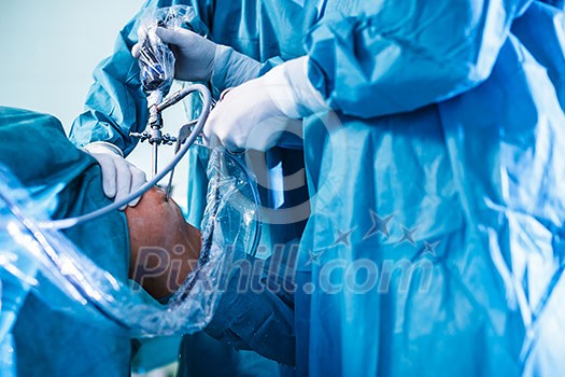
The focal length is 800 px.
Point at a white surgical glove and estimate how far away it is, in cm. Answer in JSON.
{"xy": [205, 58], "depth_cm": 124.0}
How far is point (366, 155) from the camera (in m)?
0.939
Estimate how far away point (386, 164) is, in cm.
92.4
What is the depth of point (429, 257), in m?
0.896
